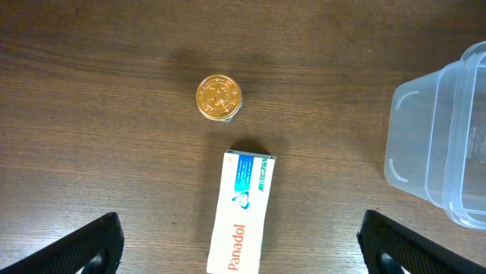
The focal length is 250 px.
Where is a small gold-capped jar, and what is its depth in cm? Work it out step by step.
Location: (219, 97)
Edges: (195, 97), (241, 97)
Span in pixels = 241 - 195 = 46 px
Physical span: about 4.0 cm
Distance = focal length * physical span / span in pixels = 250 * 4.0 / 46 = 21.7 cm
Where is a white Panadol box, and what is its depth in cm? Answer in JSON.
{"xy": [243, 217], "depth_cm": 23.1}
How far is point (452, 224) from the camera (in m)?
0.273
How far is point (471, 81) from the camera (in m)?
0.178
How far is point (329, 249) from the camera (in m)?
0.269
